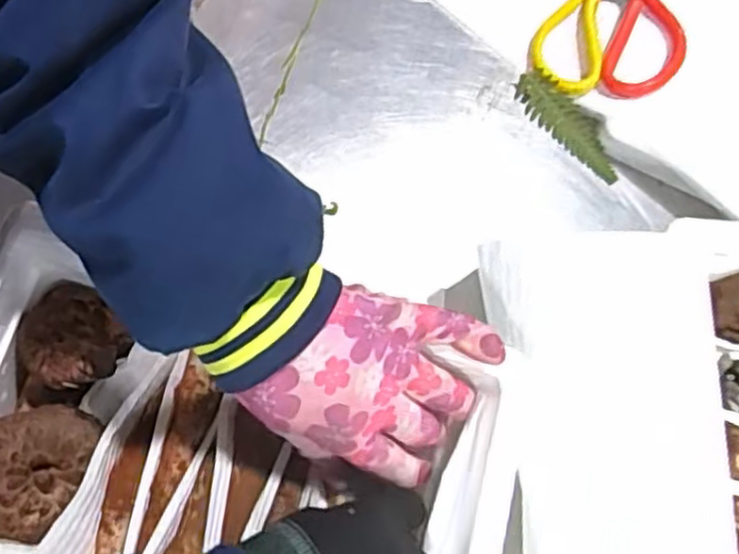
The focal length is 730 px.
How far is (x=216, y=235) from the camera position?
0.946 ft

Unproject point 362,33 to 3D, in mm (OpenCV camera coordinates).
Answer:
(-7, -197, 588)

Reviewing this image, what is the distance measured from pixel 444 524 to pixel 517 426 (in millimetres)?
66

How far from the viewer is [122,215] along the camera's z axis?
0.284 m

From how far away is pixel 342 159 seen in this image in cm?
55.3

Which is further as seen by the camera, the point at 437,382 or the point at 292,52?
the point at 292,52

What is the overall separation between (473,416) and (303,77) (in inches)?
11.99

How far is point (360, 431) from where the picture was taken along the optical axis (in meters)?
0.355

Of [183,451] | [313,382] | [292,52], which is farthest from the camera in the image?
[292,52]

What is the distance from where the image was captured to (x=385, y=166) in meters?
0.558

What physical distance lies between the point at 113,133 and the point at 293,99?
0.978 ft

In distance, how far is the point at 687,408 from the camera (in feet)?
1.457

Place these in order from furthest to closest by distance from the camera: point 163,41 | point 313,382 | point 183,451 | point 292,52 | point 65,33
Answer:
point 292,52, point 183,451, point 313,382, point 163,41, point 65,33

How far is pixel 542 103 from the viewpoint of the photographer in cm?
58.2

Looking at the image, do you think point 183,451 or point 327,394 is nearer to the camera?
point 327,394

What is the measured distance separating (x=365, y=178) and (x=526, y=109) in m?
0.140

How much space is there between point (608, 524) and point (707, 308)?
0.457 feet

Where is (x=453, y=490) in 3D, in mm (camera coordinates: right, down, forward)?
(41, 110, 393)

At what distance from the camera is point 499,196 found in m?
0.563

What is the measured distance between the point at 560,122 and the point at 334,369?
0.330 metres

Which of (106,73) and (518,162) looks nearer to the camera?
(106,73)

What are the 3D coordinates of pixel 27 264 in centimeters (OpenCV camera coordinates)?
(-19.3, -0.7, 38.9)

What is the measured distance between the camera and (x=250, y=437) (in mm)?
410
